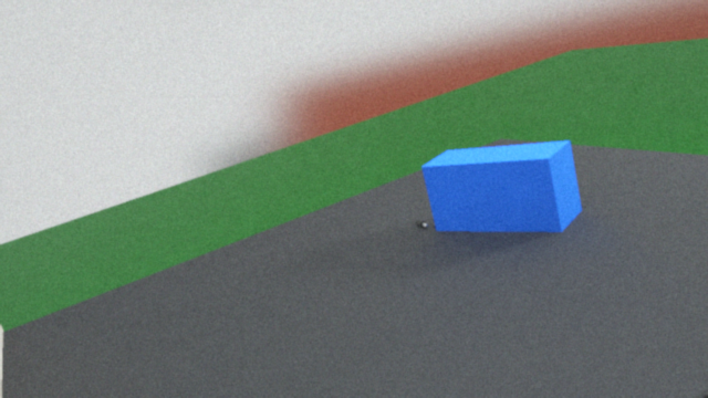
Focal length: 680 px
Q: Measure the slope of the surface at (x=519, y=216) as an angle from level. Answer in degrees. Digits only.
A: 90
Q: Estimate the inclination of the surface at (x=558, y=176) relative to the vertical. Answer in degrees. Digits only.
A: 0
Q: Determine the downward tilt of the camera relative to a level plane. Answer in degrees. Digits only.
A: 15
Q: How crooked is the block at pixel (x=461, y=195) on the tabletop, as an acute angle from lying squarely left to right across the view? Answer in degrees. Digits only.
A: 37
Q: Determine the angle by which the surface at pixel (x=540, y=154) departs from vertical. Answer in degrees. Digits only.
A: 89
